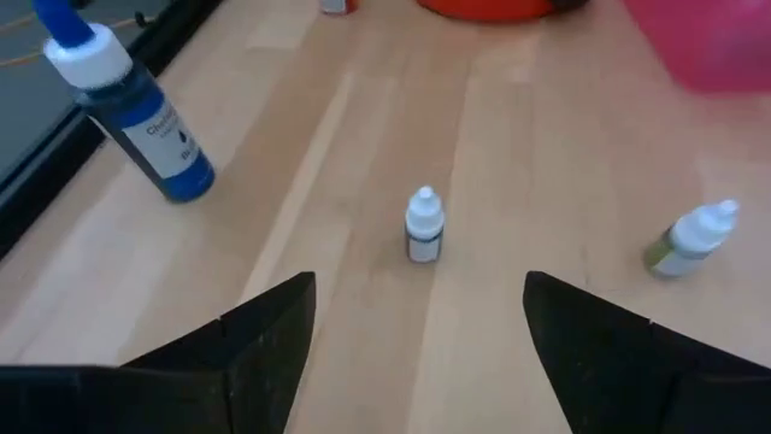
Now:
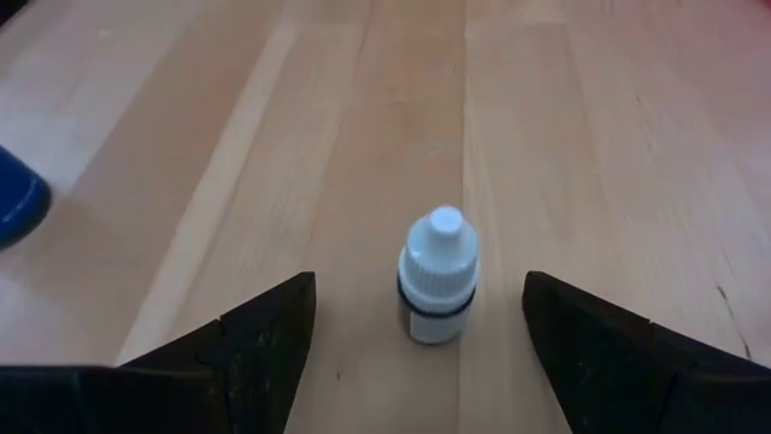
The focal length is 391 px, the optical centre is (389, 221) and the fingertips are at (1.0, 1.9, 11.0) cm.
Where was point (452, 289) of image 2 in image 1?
[431, 224]
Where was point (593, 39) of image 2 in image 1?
[549, 95]
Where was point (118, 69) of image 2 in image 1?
[246, 94]
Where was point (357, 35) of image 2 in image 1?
[394, 85]
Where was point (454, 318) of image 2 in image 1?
[432, 244]
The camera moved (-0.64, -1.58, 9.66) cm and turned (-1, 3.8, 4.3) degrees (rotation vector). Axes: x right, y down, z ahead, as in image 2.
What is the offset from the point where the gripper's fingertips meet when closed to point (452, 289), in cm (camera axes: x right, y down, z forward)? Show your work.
In image 1: (431, 224)
Lens distortion: small
Without the rotation = (431, 224) rotated by (1, -3.8, -4.3) degrees = (405, 215)
Shift in y = 215 - 289 = -74 px
Pixels from centre = 215 - 221 = -6 px
Depth = (focal length * move down - pixels from centre * move ahead) / shift = (391 * (-1.58) - (-6) * 9.66) / (-74) = (-617.78 - (-57.96)) / (-74) = -559.82 / (-74) = 7.6 cm
Right of the camera = (x - centre x) * depth / focal length = (452 - 389) * 7.6 / 391 = 1.2 cm
Down from the camera = (y - centre y) * depth / focal length = (289 - 221) * 7.6 / 391 = 1.3 cm
Offset = (right, down, depth) - fingertips = (1.2, 1.3, 7.6) - (1.0, 1.9, 11.0) = (0.2, -0.6, -3.4) cm
Would closing now pinch that exact spot? maybe
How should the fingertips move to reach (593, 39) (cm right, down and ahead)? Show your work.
In image 1: (549, 95)
Lens distortion: small
Without the rotation = (549, 95) rotated by (1, -3.8, -4.3) degrees = (510, 80)
Shift in x = 510 - 593 = -83 px
Pixels from centre = 510 - 389 = 121 px
Depth = (focal length * move right - pixels from centre * move ahead) / shift = (391 * (-0.64) - 121 * 9.66) / (-83) = (-250.24 - 1168.86) / (-83) = -1419.1 / (-83) = 17.1 cm
Right of the camera = (x - centre x) * depth / focal length = (593 - 389) * 17.1 / 391 = 8.9 cm
Down from the camera = (y - centre y) * depth / focal length = (39 - 221) * 17.1 / 391 = -8.0 cm
Offset = (right, down, depth) - fingertips = (8.9, -8.0, 17.1) - (1.0, 1.9, 11.0) = (7.9, -9.9, 6.1) cm
Would closing now pinch that exact spot? no
